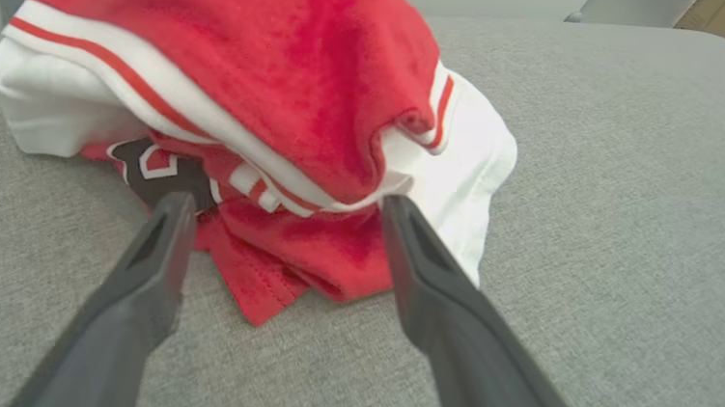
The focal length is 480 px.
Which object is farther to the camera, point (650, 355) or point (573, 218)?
point (573, 218)

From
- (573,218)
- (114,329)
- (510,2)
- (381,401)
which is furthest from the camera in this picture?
(510,2)

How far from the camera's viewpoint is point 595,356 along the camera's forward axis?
19.4cm

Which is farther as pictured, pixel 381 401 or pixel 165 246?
pixel 381 401

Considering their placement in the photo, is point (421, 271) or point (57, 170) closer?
point (421, 271)

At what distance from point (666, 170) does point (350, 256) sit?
0.838 feet

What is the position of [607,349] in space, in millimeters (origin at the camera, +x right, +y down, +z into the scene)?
(93, 56, 199)

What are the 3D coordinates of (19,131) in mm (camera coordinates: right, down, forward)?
(-129, -28, 158)

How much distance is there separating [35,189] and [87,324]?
0.129m

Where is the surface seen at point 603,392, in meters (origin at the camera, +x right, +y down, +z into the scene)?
(0.085, 0.068, 0.184)

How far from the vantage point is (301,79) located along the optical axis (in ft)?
0.401

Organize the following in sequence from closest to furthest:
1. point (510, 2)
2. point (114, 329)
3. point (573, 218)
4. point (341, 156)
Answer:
point (114, 329), point (341, 156), point (573, 218), point (510, 2)

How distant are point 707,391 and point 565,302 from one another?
0.063m

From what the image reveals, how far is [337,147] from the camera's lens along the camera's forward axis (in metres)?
0.125

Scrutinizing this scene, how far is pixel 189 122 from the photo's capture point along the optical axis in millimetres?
119

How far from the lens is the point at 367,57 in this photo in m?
0.123

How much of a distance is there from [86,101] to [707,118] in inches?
17.94

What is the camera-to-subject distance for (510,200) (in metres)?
0.244

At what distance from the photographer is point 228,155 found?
0.452 ft

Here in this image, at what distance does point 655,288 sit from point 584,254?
0.117 feet

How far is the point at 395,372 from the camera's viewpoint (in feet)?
0.520

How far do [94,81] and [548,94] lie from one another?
12.03 inches

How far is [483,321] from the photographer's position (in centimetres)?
7.7
